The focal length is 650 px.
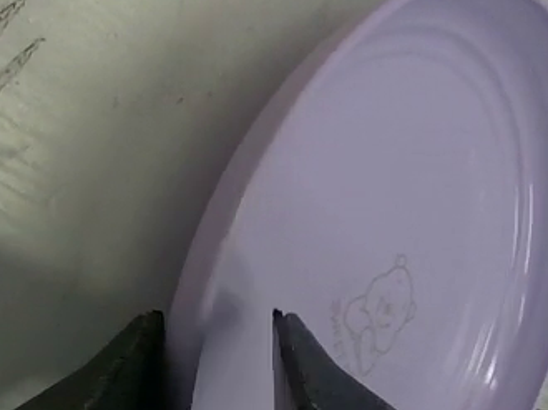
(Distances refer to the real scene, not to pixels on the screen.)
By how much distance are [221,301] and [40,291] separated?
1.70 inches

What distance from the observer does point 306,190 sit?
17.3cm

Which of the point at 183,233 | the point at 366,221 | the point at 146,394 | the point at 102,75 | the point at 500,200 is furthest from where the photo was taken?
the point at 500,200

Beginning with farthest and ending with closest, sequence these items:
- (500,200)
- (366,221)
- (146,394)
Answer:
(500,200), (366,221), (146,394)

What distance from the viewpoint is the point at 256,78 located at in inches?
6.58

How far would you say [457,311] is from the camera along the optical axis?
235mm

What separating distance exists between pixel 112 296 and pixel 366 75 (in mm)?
89

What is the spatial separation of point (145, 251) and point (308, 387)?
0.232 feet

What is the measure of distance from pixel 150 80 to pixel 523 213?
0.159m

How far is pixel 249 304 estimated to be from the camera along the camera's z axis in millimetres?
165

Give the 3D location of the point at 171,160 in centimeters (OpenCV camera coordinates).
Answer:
(-2.4, -1.0, 15.4)

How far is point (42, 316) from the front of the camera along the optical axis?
0.138 metres

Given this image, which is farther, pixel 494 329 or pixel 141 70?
pixel 494 329

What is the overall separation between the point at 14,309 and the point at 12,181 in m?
0.027

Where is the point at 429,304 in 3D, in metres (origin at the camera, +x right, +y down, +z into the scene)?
(0.053, 0.035, 0.222)

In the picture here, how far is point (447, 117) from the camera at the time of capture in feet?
0.679

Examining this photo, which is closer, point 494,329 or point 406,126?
point 406,126

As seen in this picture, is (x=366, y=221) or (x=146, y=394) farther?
(x=366, y=221)

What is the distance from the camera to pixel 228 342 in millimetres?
162

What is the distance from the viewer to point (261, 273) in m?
0.166

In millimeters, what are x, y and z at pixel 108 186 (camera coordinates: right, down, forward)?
(-37, -4, 144)

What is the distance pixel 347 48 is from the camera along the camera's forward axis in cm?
15.1

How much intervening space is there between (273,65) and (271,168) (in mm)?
28
